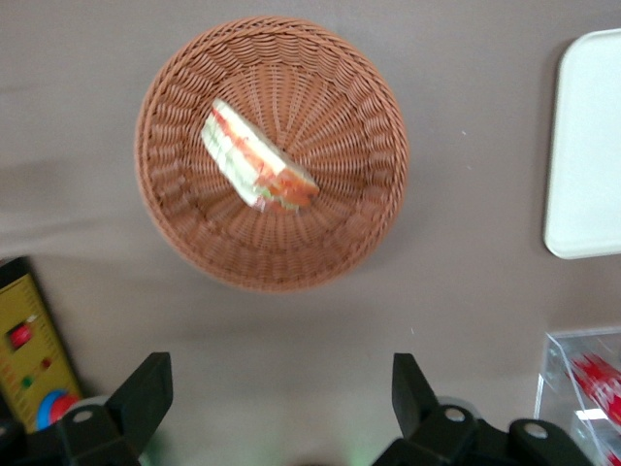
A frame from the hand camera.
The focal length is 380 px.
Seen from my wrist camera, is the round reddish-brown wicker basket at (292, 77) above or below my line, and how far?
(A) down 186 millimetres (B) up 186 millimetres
(B) up 186 millimetres

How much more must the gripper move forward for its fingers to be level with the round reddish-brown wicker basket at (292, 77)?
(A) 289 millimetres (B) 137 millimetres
(A) 289 millimetres

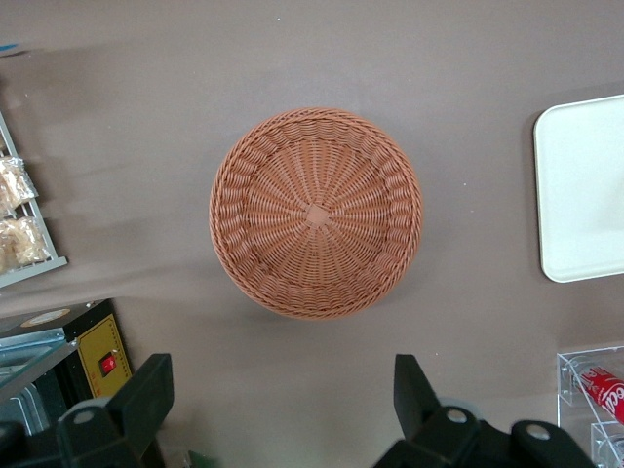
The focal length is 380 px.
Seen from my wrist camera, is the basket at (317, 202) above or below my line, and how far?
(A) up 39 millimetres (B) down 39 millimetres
(A) up 39 millimetres

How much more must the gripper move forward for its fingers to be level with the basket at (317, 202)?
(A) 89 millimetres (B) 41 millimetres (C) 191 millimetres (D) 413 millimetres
(D) 413 millimetres

